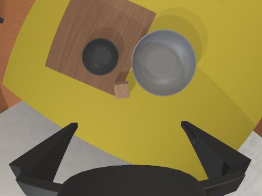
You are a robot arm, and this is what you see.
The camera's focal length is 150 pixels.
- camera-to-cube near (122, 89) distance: 43 centimeters.
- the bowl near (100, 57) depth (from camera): 43 centimeters.
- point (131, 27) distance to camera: 41 centimeters.
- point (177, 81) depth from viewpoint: 45 centimeters.
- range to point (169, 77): 46 centimeters.
